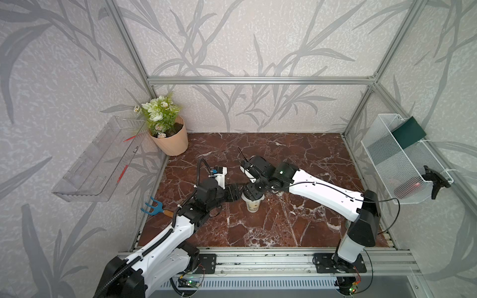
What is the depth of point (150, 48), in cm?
85.3
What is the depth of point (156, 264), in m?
0.461
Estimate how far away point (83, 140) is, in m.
0.626
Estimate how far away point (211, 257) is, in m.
0.760
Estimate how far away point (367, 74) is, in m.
0.954
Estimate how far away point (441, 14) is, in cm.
65.3
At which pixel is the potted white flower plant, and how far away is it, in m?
(167, 128), 1.042 m
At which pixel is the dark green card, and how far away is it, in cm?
(409, 132), 73.9 cm
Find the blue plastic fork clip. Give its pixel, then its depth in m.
(158, 209), 0.902 m
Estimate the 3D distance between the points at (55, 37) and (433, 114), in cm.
127.8
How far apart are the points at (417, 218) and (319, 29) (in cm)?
89.4
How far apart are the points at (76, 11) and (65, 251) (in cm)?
77.0
